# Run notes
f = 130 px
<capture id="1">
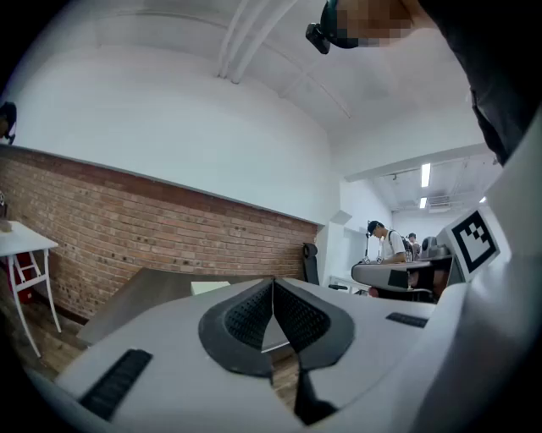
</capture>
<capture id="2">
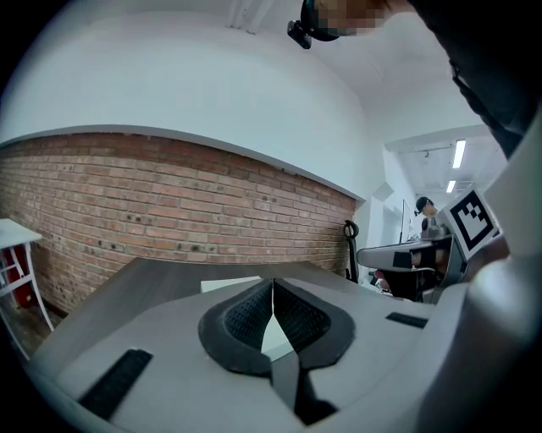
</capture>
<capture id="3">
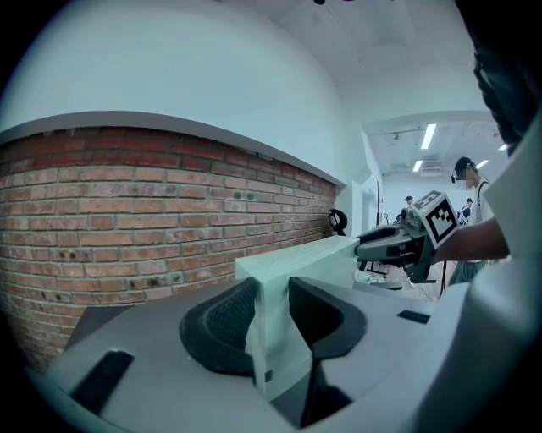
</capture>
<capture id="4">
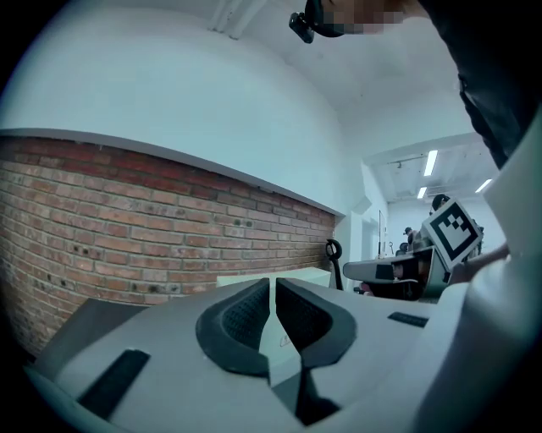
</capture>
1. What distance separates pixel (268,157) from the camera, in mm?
Roughly 667 millimeters
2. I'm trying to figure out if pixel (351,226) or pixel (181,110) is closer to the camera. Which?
Pixel (181,110)
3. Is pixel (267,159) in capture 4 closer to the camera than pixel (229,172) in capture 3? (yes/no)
No
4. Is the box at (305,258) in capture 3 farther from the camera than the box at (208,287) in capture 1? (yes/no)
No
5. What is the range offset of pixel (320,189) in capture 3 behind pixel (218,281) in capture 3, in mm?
Roughly 562 millimeters
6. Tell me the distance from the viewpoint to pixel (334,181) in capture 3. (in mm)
Roughly 1118 millimeters
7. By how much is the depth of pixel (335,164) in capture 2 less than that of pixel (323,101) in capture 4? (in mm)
392 millimeters
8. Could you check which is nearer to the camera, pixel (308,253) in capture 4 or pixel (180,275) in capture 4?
Pixel (180,275) in capture 4
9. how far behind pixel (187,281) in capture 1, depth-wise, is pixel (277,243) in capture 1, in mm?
Roughly 630 millimeters
